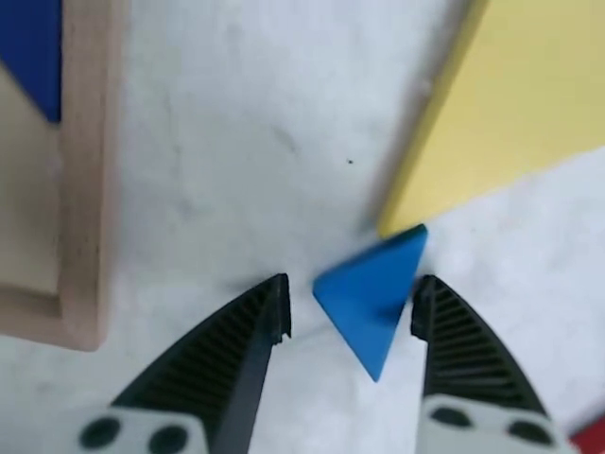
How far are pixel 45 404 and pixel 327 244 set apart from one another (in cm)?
10.7

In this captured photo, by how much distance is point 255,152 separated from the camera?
0.10m

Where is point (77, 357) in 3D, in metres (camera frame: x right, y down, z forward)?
(-0.070, 0.039, 0.128)

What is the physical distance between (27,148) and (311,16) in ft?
0.24

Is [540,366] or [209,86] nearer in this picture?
[209,86]

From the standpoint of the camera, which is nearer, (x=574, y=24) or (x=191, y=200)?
(x=574, y=24)

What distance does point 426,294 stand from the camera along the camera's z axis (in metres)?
0.11

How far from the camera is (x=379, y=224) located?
0.338 ft

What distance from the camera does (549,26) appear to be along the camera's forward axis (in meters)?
0.08

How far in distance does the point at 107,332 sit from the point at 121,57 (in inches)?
2.97

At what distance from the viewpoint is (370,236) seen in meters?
0.11

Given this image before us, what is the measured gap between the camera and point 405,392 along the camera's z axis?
128 millimetres

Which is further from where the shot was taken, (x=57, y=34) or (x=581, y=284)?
(x=581, y=284)

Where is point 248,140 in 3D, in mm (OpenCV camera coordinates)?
(-15, -20, 100)

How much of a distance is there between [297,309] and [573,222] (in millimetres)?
74

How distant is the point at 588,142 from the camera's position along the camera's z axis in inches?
3.57

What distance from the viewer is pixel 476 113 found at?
3.51 inches

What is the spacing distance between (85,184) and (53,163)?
0.01 metres

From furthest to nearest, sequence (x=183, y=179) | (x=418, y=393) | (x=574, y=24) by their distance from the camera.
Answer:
1. (x=418, y=393)
2. (x=183, y=179)
3. (x=574, y=24)

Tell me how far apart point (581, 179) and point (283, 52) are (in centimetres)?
7.5

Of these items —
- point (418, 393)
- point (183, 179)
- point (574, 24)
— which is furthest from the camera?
point (418, 393)

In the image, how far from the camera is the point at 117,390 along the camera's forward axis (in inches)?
5.23

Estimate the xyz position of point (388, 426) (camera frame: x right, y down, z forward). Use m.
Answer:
(0.024, 0.062, 0.134)
